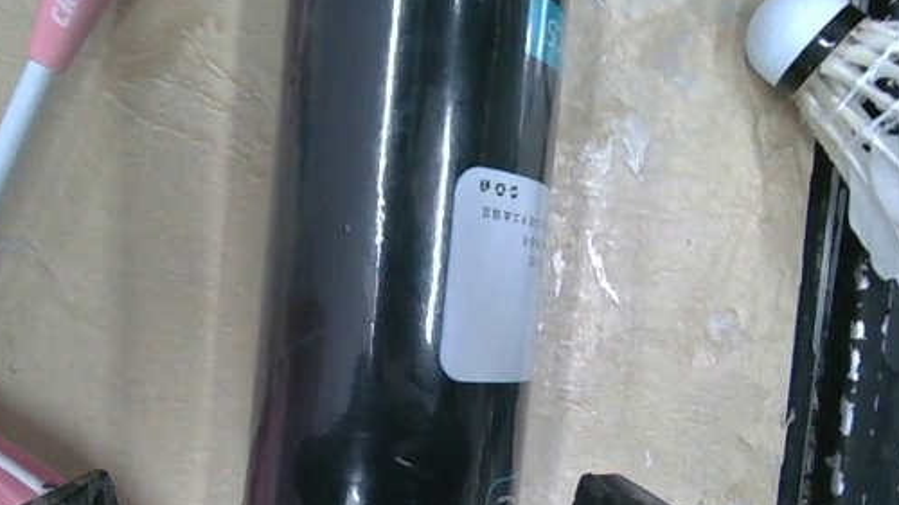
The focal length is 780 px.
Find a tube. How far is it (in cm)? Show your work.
Location: (401, 372)
Edge pixels: (264, 342), (533, 365)
Apparent span = sqrt((533 - 264)^2 + (365 - 342)^2) = 270 px
Actual span ≈ 6.1 cm
Depth = focal length * actual span / apparent span = 780 * 6.1 / 270 = 17.6 cm
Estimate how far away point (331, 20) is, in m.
0.16
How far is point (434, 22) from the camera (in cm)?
15.2
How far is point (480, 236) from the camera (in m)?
0.16
